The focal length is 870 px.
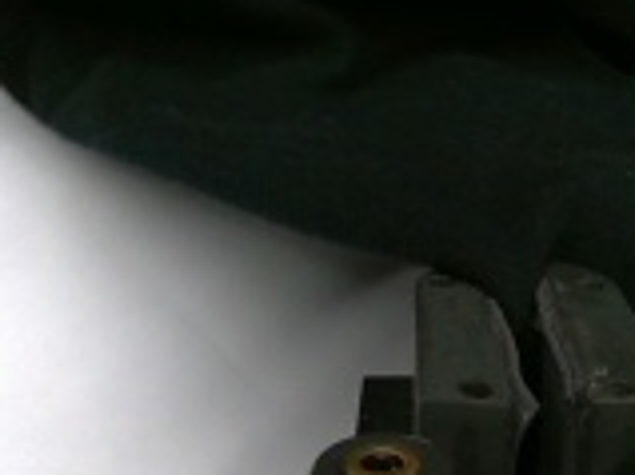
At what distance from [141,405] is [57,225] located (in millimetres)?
50

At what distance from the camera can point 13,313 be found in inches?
7.44

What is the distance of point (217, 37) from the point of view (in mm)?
208

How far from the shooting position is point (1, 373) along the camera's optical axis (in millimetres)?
180

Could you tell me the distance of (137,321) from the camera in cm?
18.8

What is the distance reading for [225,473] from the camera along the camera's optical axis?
0.548ft

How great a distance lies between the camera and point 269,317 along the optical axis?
189mm

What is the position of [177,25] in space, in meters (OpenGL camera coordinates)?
(-0.030, 0.047, -0.208)

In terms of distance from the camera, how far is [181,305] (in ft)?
0.625

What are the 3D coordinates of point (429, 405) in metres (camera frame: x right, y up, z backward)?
(0.011, -0.016, -0.084)

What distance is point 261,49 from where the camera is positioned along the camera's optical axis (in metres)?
0.205

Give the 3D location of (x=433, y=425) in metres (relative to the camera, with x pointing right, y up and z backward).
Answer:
(0.011, -0.019, -0.084)

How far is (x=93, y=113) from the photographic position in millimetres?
201
